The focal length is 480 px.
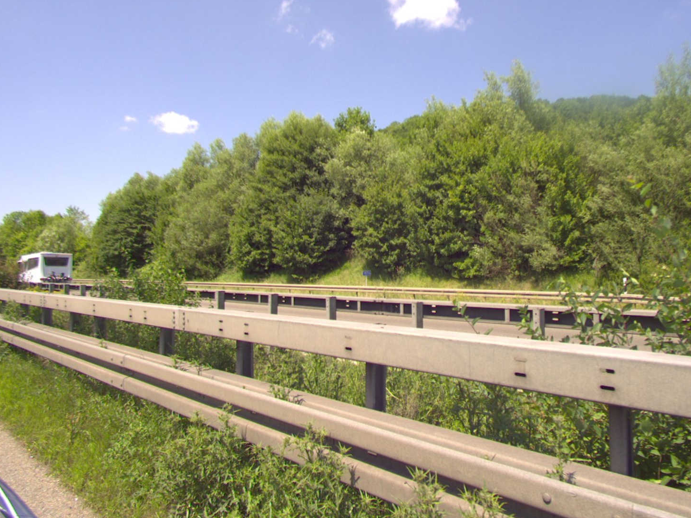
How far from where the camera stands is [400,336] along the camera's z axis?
11.0 metres

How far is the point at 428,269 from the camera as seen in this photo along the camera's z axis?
2933cm

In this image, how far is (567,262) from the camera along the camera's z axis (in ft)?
74.4

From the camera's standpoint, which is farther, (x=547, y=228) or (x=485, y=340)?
(x=547, y=228)

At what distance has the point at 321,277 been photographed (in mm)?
35884

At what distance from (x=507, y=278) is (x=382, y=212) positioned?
9.32 m

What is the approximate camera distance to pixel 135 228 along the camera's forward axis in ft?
193

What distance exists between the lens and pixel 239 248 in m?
40.9

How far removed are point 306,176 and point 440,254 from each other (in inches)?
557

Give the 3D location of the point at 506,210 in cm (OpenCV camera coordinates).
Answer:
(850, -247, 2450)

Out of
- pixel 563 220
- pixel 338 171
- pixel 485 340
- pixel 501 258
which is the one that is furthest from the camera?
pixel 338 171

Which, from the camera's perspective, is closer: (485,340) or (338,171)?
(485,340)

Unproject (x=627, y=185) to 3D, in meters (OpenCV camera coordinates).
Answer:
(13.14, -3.35, 21.31)

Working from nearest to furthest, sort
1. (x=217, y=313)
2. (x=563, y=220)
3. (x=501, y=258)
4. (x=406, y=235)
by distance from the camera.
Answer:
(x=217, y=313)
(x=563, y=220)
(x=501, y=258)
(x=406, y=235)

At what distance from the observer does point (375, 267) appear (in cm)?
3368

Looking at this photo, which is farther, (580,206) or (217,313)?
(580,206)

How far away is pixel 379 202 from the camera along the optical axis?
100ft

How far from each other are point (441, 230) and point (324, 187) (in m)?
14.6

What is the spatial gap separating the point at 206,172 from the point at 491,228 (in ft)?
134

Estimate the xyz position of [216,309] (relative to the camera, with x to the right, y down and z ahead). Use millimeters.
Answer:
(-2012, 768, 7629)

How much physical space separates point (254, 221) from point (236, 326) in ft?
110

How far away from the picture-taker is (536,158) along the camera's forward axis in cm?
2582

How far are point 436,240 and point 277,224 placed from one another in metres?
15.5
